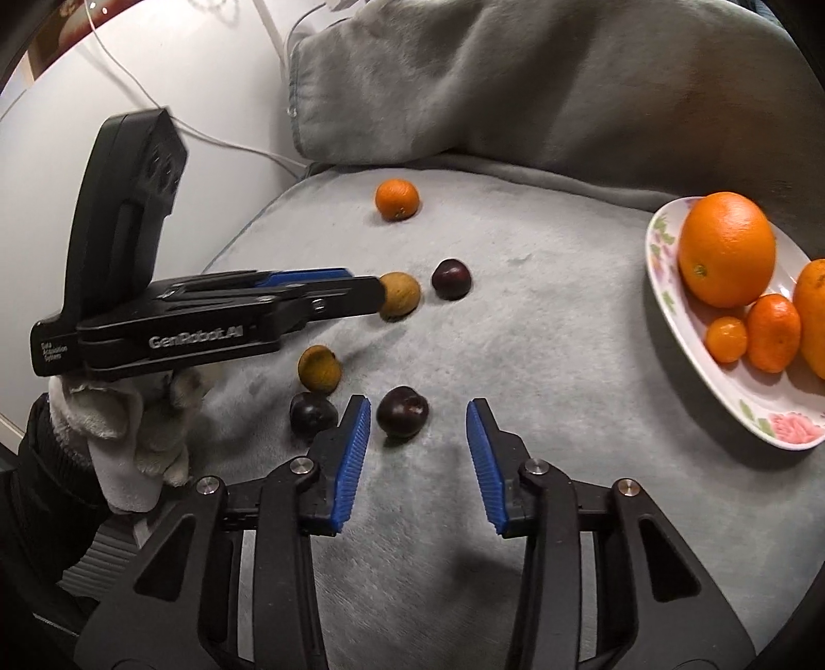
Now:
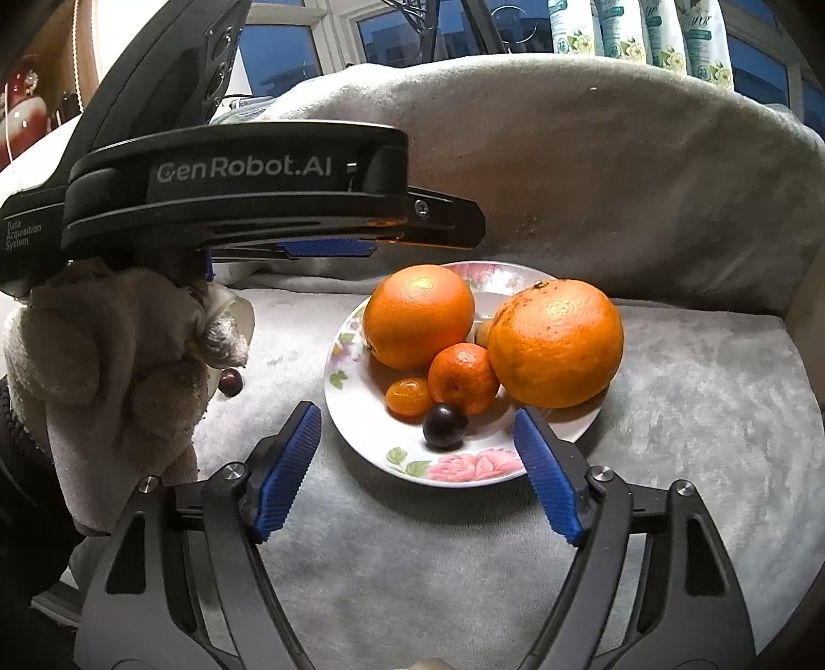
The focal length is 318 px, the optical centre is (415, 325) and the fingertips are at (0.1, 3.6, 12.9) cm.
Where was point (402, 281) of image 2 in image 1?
[725, 205]
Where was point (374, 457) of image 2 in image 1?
[735, 409]
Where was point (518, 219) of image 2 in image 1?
[775, 180]
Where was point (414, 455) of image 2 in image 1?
[755, 410]
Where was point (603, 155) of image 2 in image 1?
out of view
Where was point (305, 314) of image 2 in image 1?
[542, 209]
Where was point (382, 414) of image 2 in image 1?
[707, 355]
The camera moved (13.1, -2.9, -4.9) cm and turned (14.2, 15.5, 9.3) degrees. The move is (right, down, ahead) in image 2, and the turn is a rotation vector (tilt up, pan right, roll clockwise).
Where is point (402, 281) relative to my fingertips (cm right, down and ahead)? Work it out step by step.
In image 1: (725, 205)
Lens distortion: too large to triangulate
Depth by eye: about 19.2 cm
Right of the camera = (x - centre x) * depth / focal length = (402 - 415) * 19.2 / 318 = -0.8 cm
Down from the camera = (y - centre y) * depth / focal length = (281 - 325) * 19.2 / 318 = -2.7 cm
From the fingertips = (right, down, depth) - fingertips = (-0.8, -2.7, 19.2) - (0.1, 3.6, 12.9) = (-0.9, -6.3, 6.3) cm
Would the fingertips close on that exact spot? no
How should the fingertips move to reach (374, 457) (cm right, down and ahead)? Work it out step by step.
In image 1: (735, 409)
Lens distortion: too large to triangulate
Depth by eye: about 14.6 cm
Right of the camera: about -2.0 cm
Down from the camera: about 6.5 cm
From the fingertips = (right, down, depth) - fingertips = (-2.0, 6.5, 14.6) - (0.1, 3.6, 12.9) = (-2.1, 2.9, 1.7) cm
Would the fingertips close on that exact spot? no
